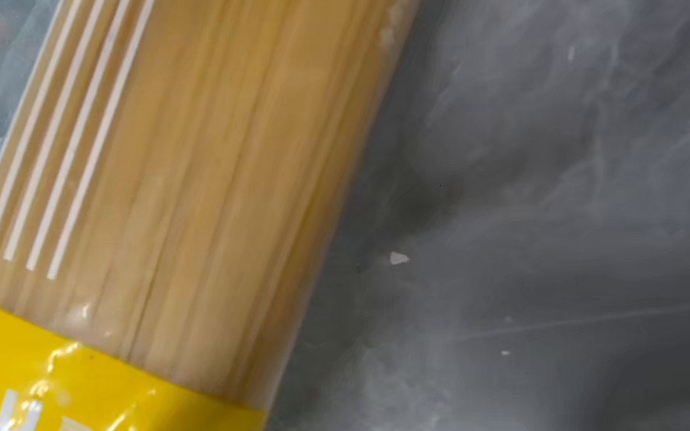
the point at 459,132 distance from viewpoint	14 cm.
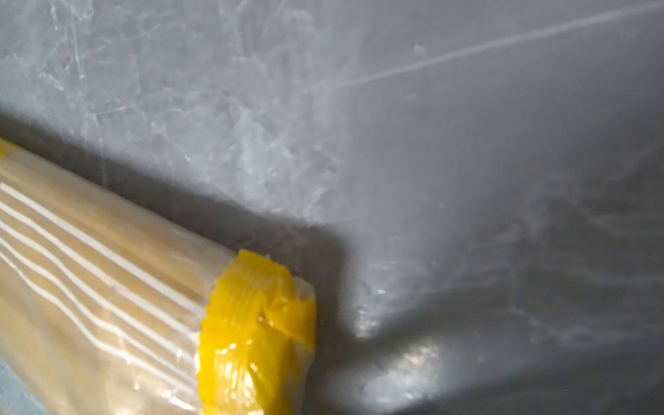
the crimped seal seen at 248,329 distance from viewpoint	8 cm.
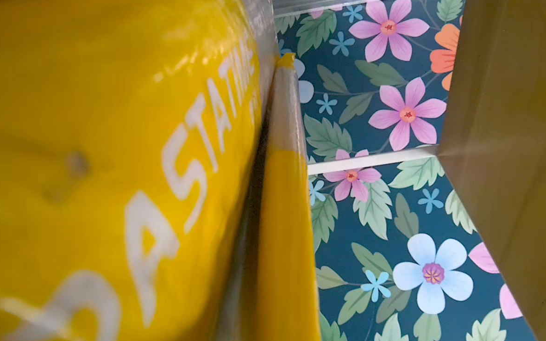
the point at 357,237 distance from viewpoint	38 cm.
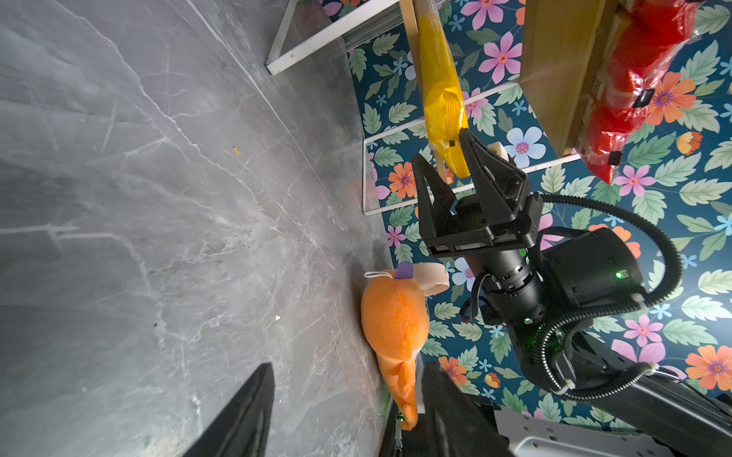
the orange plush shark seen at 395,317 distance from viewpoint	33 cm.
